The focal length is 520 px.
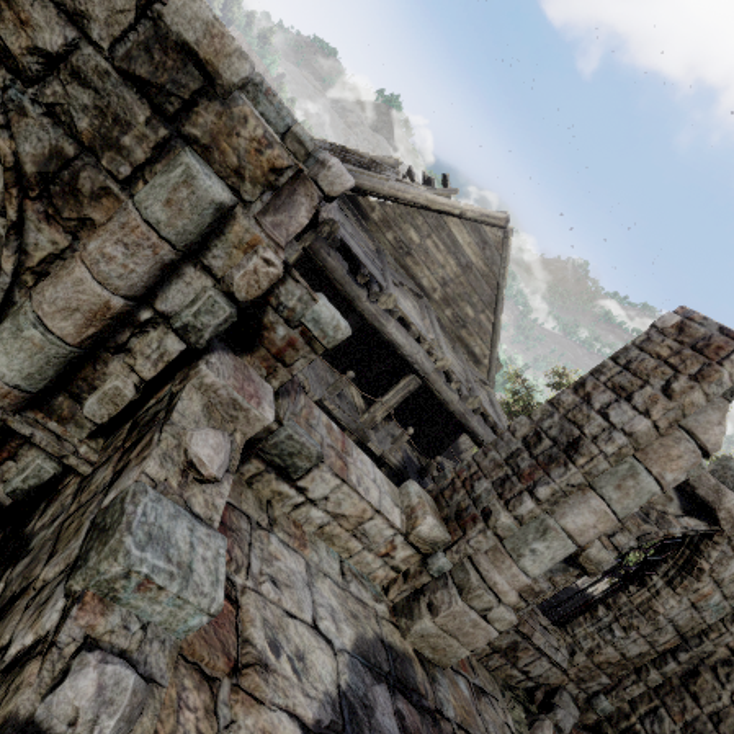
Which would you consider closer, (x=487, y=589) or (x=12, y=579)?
(x=12, y=579)

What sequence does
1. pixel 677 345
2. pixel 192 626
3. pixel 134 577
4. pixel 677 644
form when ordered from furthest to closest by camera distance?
pixel 677 644, pixel 677 345, pixel 192 626, pixel 134 577

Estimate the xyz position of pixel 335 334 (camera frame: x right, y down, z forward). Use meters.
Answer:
(-0.31, -0.31, 5.02)

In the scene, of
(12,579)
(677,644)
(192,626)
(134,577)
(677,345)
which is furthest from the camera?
(677,644)

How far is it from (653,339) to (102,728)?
7.36m

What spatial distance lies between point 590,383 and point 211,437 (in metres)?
5.56

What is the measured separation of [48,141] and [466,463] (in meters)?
6.44

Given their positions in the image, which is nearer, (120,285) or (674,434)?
(120,285)

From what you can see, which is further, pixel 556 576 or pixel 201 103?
pixel 556 576

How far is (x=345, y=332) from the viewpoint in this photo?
504 cm

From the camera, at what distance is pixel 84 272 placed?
331cm

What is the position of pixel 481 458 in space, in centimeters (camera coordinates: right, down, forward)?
(162, 132, 768)

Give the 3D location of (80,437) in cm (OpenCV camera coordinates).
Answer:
(-232, 57, 406)

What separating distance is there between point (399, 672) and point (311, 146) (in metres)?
5.81

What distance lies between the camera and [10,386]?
11.4ft

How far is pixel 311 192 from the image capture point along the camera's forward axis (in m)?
4.13

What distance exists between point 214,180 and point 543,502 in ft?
18.1

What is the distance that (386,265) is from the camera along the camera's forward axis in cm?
1275

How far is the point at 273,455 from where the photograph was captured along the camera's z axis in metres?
5.77

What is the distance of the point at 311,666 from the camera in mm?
4663

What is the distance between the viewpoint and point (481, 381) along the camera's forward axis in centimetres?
1616

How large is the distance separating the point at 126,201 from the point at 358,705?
188 inches

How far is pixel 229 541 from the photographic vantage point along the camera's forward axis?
16.0ft
